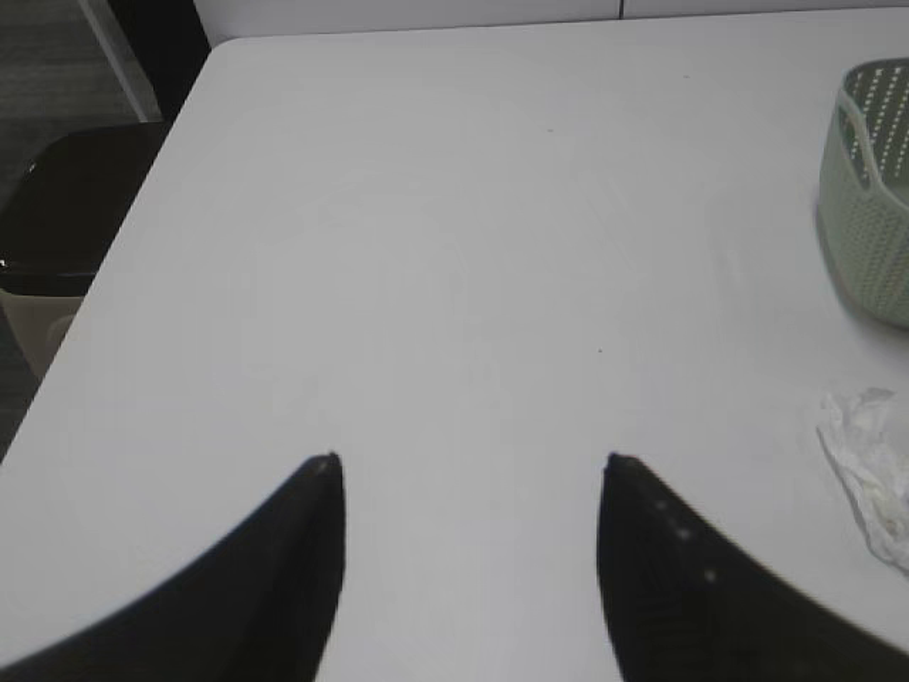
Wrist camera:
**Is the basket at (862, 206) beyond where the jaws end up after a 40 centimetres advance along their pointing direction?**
no

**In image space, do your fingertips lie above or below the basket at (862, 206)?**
below

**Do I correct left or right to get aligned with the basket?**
right

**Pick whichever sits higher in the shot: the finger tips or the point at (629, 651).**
the finger tips

